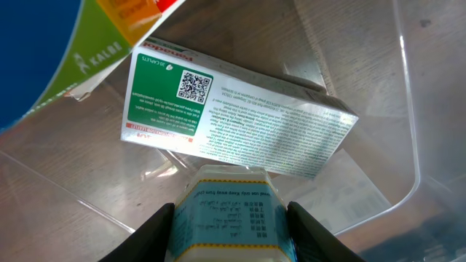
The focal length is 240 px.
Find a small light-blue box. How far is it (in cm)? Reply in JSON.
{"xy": [227, 214], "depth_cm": 7.0}
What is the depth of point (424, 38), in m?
0.15
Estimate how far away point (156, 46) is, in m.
0.11
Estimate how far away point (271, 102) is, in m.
0.12
